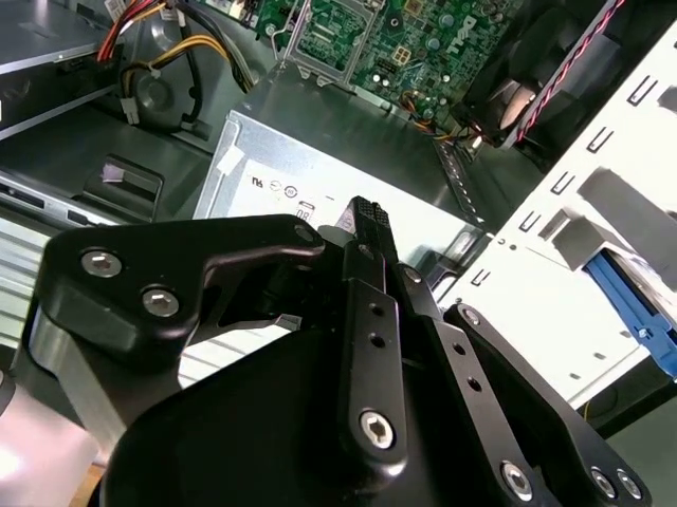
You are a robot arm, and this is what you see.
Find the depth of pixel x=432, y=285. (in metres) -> Pixel x=432, y=285 sits about 0.224 metres away.
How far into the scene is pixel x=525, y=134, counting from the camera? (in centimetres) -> The camera is 18.9 centimetres from pixel x=525, y=134.
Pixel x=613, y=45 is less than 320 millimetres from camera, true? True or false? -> true
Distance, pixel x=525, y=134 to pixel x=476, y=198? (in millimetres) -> Straight line: 68 millimetres.
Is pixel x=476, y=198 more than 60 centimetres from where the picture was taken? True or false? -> false
